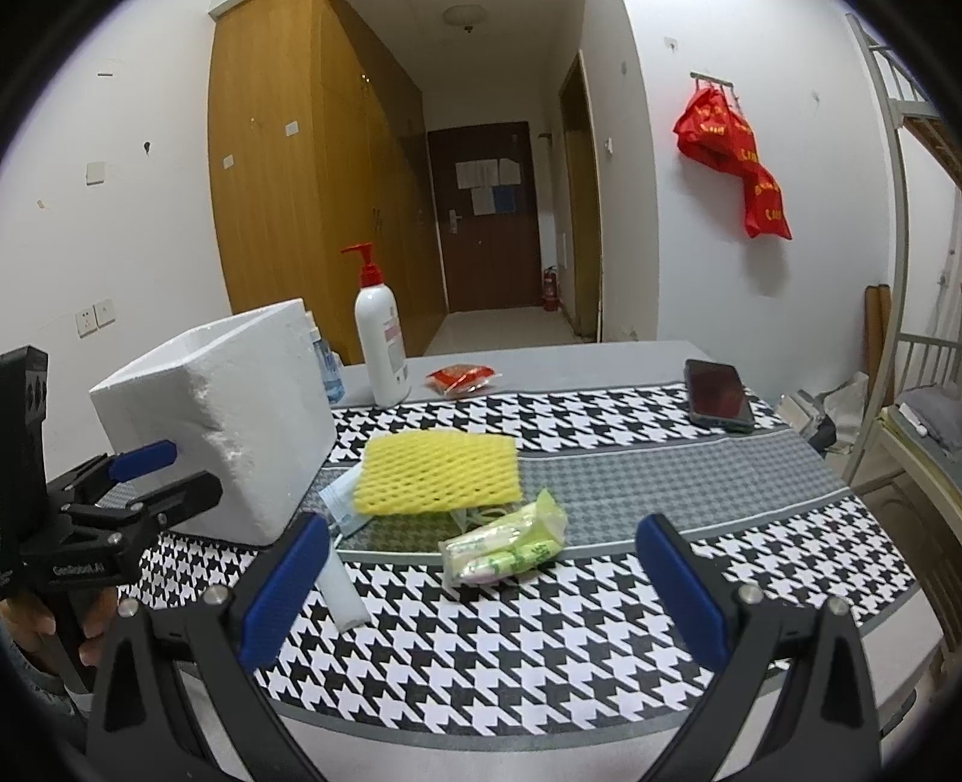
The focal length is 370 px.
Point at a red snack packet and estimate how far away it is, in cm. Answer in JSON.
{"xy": [460, 378], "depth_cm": 43.8}
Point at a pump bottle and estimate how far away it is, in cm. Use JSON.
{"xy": [379, 337], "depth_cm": 40.2}
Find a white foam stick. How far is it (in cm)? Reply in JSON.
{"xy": [343, 590], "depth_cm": 20.5}
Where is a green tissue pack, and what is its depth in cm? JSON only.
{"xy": [505, 548], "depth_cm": 20.4}
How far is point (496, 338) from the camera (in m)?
3.03
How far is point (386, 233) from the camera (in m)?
2.03
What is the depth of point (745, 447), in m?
0.29
